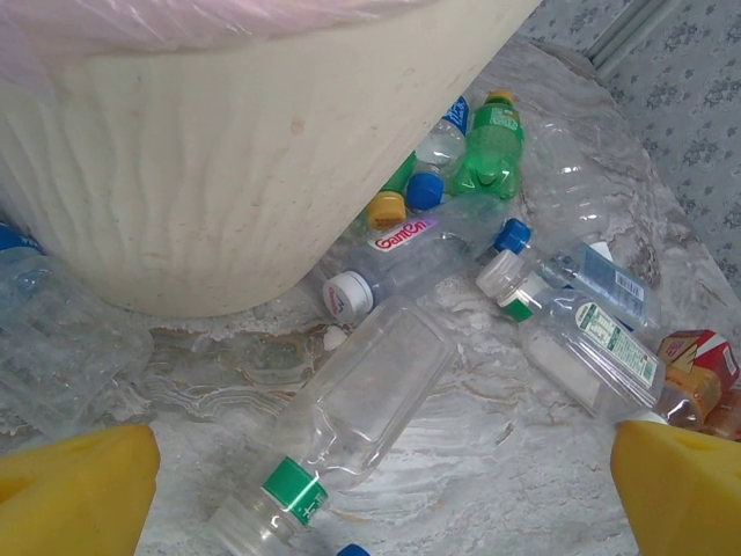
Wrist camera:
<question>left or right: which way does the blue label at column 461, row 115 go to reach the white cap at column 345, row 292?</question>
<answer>Left.</answer>
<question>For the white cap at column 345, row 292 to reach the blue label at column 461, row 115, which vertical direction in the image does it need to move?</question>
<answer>Up.</answer>
